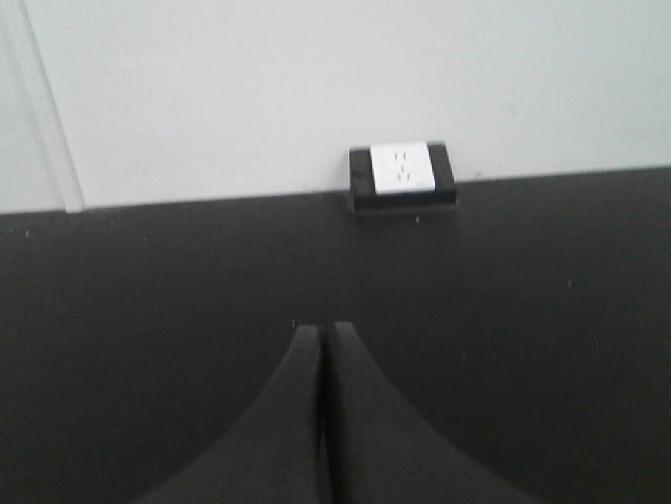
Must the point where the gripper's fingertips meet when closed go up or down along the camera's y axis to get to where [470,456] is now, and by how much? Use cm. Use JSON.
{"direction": "down", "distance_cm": 13.1}

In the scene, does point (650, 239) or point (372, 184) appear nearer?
point (650, 239)

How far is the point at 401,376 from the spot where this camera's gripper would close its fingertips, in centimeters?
33.7

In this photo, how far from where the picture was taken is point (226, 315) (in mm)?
528

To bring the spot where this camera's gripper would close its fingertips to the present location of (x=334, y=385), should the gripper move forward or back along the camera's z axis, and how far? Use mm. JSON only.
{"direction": "back", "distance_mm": 27}

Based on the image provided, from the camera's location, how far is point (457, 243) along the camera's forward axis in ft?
2.058

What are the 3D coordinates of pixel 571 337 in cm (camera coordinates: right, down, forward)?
(22.4, 9.8, 46.5)

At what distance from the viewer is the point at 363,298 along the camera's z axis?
21.23 inches

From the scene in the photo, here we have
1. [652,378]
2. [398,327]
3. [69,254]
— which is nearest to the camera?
[652,378]

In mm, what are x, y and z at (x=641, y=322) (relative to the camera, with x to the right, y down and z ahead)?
(293, 87, 476)

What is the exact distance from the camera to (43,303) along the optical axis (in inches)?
22.39

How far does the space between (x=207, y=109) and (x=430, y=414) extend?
549mm

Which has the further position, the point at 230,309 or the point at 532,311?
the point at 230,309

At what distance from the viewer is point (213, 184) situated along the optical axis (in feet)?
2.692

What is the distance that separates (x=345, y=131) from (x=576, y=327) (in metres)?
0.440

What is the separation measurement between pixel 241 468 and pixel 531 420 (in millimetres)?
383

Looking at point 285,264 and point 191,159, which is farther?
point 191,159

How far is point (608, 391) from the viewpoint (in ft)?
1.340

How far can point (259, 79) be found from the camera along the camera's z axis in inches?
29.38

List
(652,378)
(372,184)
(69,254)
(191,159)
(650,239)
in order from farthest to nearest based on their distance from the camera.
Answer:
(191,159)
(372,184)
(69,254)
(650,239)
(652,378)

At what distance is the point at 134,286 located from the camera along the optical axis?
58.9cm

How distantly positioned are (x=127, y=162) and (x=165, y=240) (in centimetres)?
19.2

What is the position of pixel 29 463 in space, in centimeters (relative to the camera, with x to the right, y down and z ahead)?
(-21.8, 17.5, 38.3)

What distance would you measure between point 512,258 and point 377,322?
0.193 meters

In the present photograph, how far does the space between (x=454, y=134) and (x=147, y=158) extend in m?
0.477

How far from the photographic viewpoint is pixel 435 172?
74.2cm

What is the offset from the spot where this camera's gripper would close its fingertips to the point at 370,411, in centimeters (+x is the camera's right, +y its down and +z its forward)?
(0.7, -0.2, -4.2)
